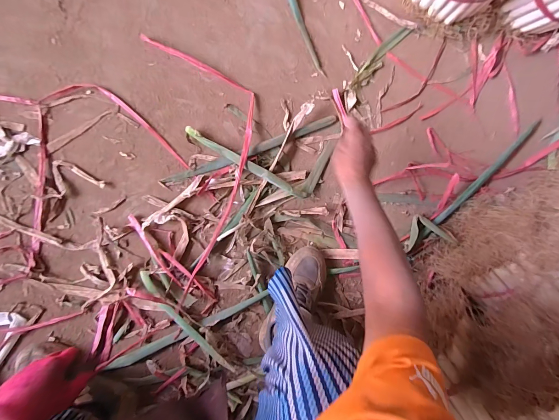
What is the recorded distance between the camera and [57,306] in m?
0.607

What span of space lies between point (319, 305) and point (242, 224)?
10.97 inches

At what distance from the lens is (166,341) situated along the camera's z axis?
64.6cm

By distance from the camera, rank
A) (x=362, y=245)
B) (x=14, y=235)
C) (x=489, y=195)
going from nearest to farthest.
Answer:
1. (x=362, y=245)
2. (x=14, y=235)
3. (x=489, y=195)

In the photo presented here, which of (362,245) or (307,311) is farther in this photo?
(307,311)

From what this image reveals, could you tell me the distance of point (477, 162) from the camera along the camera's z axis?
0.720 meters

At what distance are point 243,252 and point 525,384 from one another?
0.551 m

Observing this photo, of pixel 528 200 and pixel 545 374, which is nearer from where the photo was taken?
pixel 545 374

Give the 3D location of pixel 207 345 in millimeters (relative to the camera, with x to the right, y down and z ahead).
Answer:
(-161, 302, 644)

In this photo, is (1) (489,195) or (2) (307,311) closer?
(2) (307,311)

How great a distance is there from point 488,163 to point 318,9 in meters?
0.548

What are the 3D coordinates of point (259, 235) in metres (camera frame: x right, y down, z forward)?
(-0.045, 0.057, 0.647)

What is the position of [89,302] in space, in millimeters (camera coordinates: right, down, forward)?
(-403, 195, 611)

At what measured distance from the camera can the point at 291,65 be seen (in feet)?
2.112

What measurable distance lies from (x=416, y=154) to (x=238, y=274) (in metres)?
0.513

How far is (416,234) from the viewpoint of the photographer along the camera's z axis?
2.259 ft

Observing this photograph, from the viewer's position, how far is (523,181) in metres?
0.740

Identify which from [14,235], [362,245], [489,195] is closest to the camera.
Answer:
[362,245]

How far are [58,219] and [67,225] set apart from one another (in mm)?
21

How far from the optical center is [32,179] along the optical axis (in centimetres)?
58.1

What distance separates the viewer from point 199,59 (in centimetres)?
61.1

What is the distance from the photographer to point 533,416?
0.458m

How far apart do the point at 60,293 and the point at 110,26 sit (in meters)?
0.563
